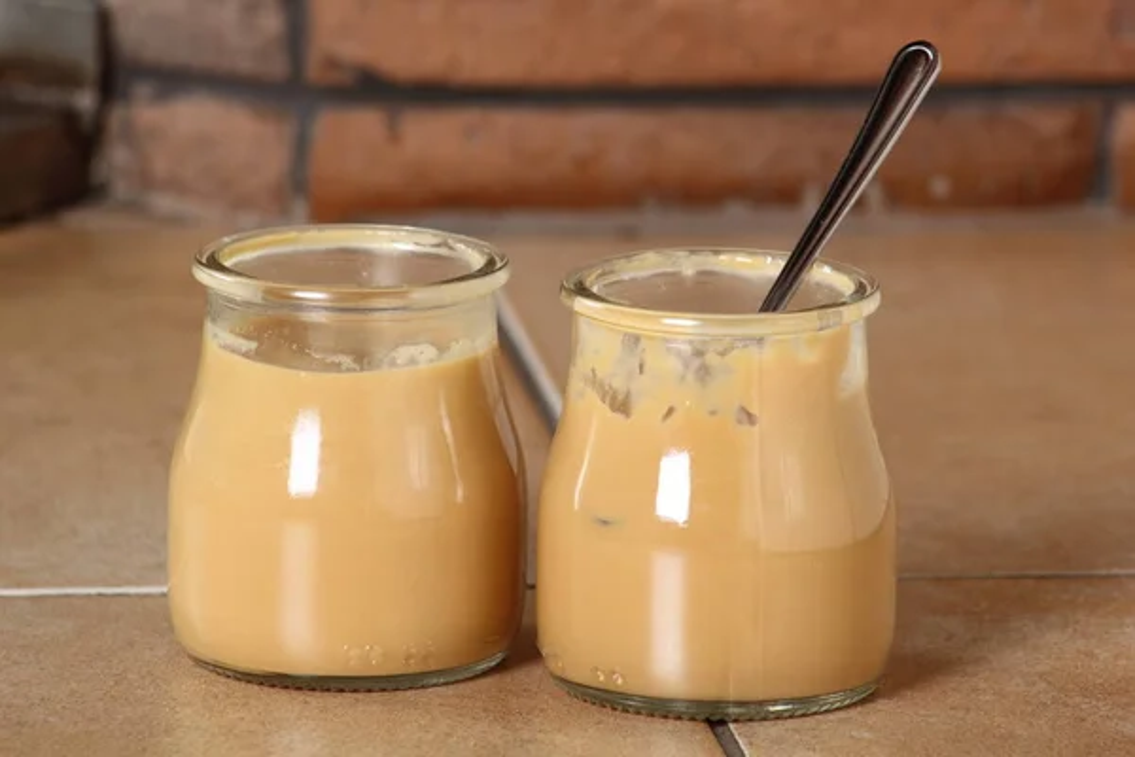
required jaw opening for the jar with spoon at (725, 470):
63 mm
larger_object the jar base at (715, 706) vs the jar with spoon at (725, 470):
The jar with spoon
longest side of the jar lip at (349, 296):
60 mm
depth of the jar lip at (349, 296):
570 mm
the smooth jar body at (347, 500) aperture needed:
69 mm
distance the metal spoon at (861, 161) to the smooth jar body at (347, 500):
113 mm
